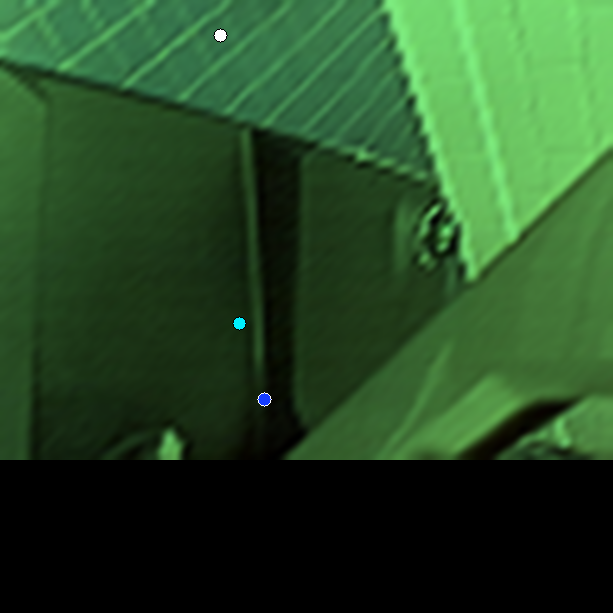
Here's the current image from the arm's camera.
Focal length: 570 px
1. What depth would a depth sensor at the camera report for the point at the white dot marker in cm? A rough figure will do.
The depth is 71 centimetres.
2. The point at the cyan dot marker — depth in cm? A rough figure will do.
Looks like 43 centimetres.
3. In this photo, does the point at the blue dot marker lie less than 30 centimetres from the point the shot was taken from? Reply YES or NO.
NO
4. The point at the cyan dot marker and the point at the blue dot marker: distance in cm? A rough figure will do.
My estimate is 6 centimetres.
